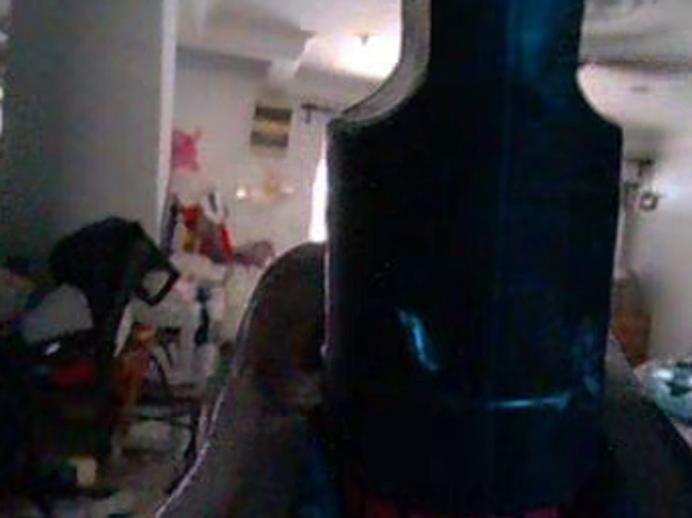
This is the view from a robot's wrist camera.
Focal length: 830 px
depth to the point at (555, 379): 61 mm
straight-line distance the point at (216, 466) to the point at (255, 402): 8 mm
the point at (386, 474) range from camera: 63 mm
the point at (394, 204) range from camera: 61 mm
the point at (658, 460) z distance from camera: 63 mm
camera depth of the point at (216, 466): 63 mm
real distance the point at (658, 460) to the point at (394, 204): 29 mm
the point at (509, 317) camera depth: 59 mm
